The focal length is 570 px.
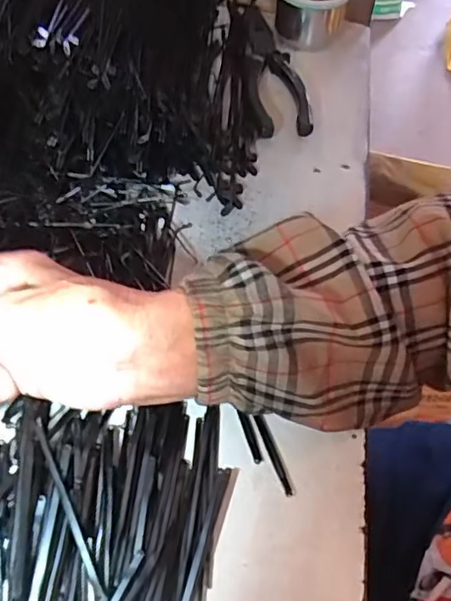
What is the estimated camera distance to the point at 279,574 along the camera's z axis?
0.279 meters

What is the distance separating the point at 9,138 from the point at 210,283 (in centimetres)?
20.5

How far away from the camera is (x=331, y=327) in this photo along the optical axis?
0.269 meters

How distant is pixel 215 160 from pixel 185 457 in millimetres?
230

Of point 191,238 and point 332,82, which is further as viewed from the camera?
point 332,82

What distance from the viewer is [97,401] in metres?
0.280

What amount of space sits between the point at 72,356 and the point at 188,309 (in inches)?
2.30

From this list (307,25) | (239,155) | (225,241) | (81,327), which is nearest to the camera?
(81,327)

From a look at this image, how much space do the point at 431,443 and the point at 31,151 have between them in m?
0.387

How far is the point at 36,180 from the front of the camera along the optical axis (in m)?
0.389

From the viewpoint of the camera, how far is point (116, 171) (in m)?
0.424

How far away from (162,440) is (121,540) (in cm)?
5.6

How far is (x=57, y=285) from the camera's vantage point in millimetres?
267

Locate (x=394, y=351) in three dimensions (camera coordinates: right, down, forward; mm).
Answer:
(86, 26, 285)

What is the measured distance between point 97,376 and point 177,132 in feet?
0.704

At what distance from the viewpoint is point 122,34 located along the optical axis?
43.1 centimetres

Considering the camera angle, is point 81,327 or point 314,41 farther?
point 314,41

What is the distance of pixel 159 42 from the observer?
45.7cm

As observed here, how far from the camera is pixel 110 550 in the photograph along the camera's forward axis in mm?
277

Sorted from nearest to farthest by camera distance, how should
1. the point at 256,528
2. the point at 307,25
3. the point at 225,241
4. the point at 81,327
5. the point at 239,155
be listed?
the point at 81,327
the point at 256,528
the point at 225,241
the point at 239,155
the point at 307,25

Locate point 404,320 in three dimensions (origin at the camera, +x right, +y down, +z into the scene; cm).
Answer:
(9.5, 1.0, 29.3)

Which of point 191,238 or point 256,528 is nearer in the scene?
point 256,528

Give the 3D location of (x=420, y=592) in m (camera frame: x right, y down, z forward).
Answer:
(0.123, 0.182, 0.355)
